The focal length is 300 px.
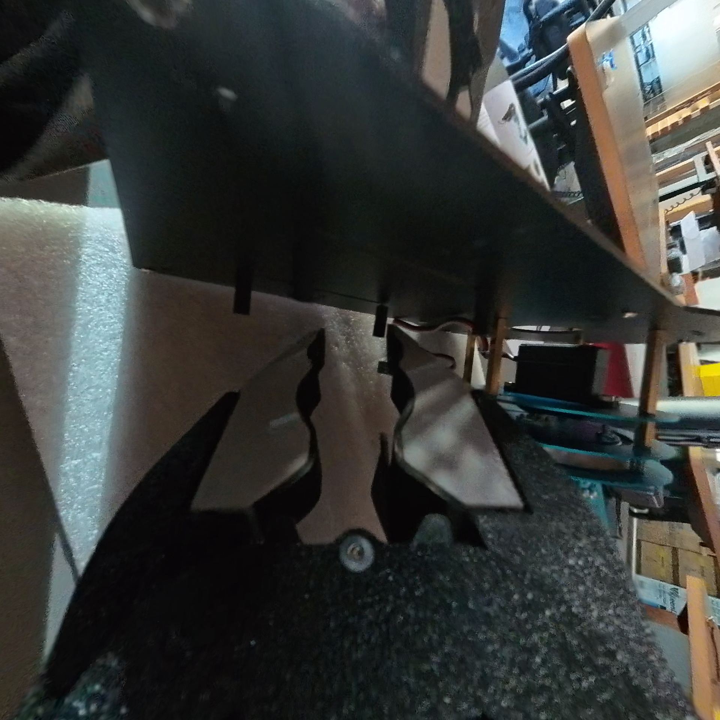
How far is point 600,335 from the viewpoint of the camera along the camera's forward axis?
0.19 metres

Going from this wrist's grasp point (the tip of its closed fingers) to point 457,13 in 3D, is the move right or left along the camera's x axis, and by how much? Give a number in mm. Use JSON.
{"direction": "right", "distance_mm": 39}

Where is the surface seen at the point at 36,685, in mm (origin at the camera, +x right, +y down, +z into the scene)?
(-44, 45, 41)

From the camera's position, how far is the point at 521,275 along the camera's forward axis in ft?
0.27

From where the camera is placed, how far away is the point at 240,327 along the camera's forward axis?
145 mm

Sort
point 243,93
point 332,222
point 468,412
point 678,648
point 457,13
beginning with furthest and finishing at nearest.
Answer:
1. point 678,648
2. point 457,13
3. point 468,412
4. point 332,222
5. point 243,93

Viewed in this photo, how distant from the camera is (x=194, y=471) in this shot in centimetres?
7.0

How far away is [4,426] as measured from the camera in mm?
95

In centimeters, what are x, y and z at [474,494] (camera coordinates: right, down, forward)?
(2.4, 2.9, 6.5)

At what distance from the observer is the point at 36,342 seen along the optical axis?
10.1 cm

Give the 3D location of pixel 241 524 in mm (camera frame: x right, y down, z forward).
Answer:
(-24, 33, 61)

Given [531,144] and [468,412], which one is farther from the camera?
[531,144]

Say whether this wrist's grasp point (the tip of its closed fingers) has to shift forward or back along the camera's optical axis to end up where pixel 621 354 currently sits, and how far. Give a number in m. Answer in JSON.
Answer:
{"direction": "forward", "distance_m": 0.278}

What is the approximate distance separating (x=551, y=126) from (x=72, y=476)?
4.759 feet

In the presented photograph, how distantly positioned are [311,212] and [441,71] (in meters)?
0.11

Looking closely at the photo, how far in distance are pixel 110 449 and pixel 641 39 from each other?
714.5cm

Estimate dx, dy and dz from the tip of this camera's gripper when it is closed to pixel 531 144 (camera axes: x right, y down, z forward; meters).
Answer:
(0.247, -0.293, 0.280)

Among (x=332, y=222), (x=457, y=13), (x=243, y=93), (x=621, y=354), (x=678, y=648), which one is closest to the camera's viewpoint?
(x=243, y=93)

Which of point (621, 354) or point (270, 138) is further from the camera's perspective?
point (621, 354)

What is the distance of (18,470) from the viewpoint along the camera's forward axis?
0.10m

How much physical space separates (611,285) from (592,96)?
36.24 inches

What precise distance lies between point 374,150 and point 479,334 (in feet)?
0.56

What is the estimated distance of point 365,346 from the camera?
0.19 metres

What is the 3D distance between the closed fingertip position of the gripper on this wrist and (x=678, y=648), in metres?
1.34

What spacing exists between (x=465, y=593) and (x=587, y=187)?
1056 millimetres

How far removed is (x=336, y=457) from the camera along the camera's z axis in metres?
0.17

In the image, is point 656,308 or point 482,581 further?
point 656,308
